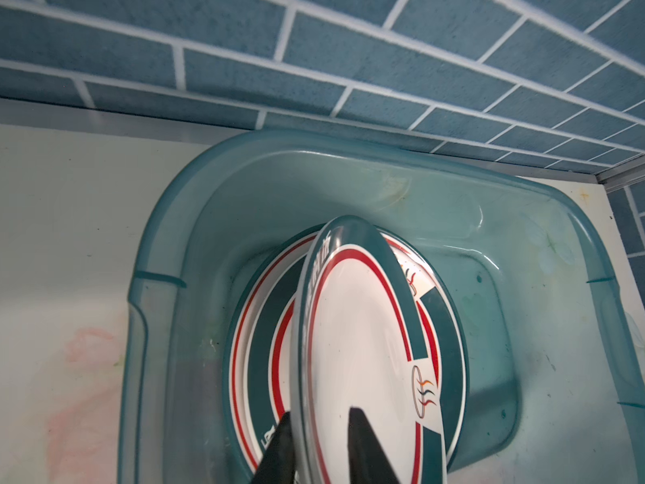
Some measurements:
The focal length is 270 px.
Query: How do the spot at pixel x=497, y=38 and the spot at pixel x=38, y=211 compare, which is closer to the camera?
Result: The spot at pixel x=38, y=211.
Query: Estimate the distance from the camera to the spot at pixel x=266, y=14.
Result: About 16.6 centimeters.
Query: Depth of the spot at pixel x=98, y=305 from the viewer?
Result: About 16.4 centimeters.
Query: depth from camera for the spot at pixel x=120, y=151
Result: About 19.4 centimeters.
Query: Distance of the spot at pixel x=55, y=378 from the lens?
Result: About 14.8 centimeters.
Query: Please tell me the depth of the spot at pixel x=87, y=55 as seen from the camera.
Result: About 17.4 centimeters.
